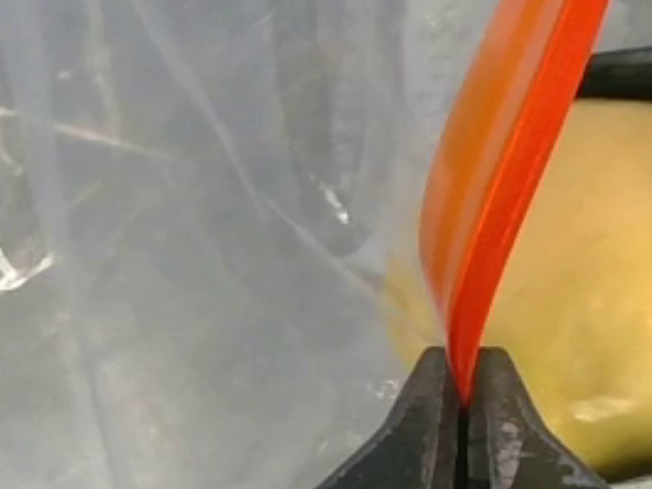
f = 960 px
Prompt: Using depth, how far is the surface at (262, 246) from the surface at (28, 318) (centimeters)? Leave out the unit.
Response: 8.0

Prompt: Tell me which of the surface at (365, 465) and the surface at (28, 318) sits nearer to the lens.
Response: surface at (365, 465)

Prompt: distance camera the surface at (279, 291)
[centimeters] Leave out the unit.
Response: 34.6

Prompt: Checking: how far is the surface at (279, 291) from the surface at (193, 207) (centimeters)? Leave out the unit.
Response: 4.1

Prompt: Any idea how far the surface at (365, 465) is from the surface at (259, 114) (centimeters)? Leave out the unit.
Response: 25.3

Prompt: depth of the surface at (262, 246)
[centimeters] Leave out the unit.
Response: 34.4

